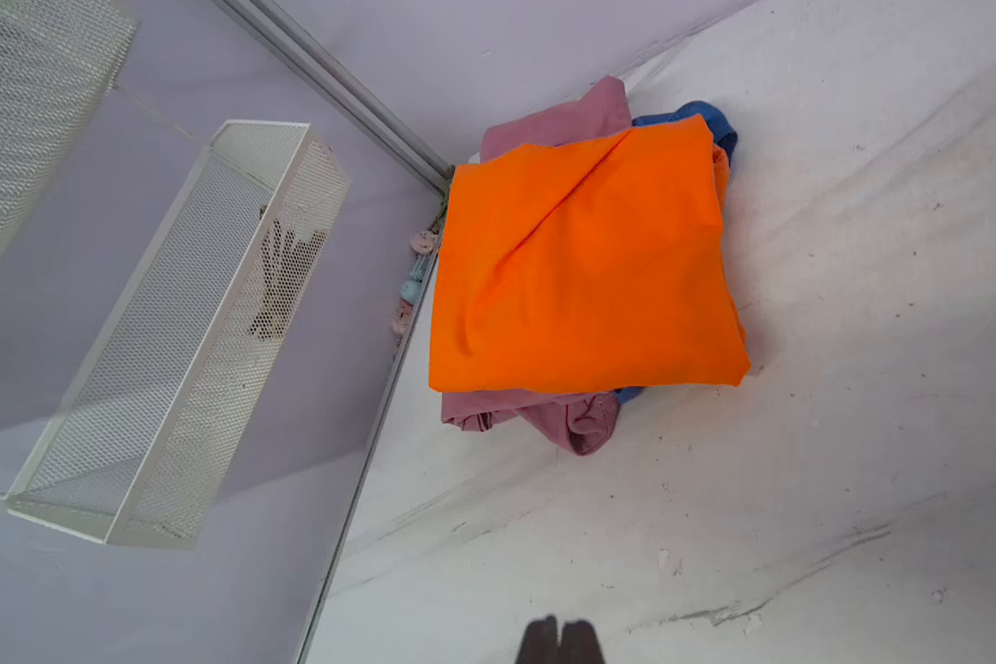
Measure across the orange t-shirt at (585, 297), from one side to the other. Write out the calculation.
True span ~ 15.5 cm
Opposite edges: (577, 143), (590, 391)
Span in the image = sqrt((590 - 577)**2 + (391 - 143)**2) = 248 px
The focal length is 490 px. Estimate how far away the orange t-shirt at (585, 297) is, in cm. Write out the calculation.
Distance = focal length * true span / span in the image = 490 * 15.5 / 248 = 30.6 cm
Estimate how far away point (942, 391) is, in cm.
22.5
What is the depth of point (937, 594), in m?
0.201
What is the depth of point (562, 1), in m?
0.441
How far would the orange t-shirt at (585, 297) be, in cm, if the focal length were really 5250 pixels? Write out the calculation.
Distance = focal length * true span / span in the image = 5250 * 15.5 / 248 = 328.1 cm
